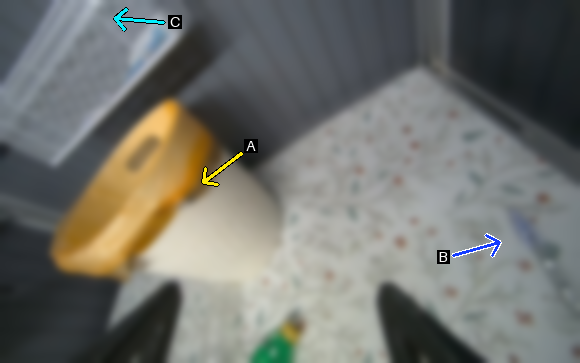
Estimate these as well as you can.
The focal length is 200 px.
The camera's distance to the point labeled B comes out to 10 in.
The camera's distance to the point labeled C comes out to 11 in.
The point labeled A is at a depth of 11 in.
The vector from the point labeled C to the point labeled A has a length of 9 in.
